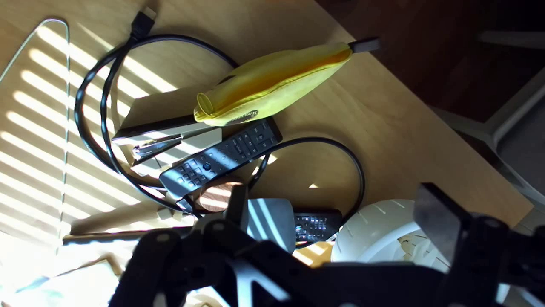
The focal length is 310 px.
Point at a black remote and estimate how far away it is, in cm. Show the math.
Location: (224, 157)
Edges: (165, 187), (277, 128)
Size in pixels = √((277 − 165)² + (187 − 128)²) = 127 px
Physical size ≈ 17.9 cm
Depth = focal length × physical size / size in pixels = 310 × 17.9 / 127 = 43.7 cm
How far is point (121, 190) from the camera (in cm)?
45.6
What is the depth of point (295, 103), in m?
0.46
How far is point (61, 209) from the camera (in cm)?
45.0
